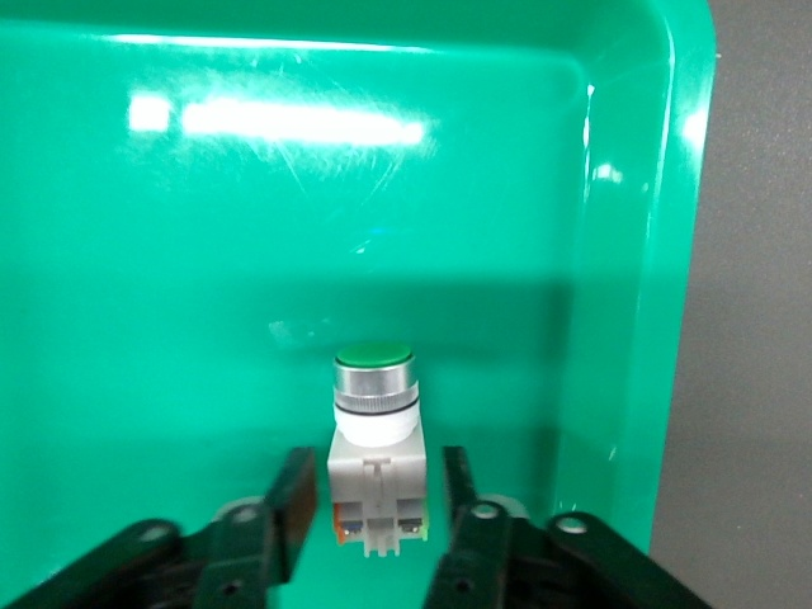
Before grasping the green cap located at [374, 355], what lateral and vertical alignment move is needed?
1. left 0.001 m, then down 0.047 m 2. left 0.001 m, then up 0.047 m
=> 2. left 0.001 m, then up 0.047 m
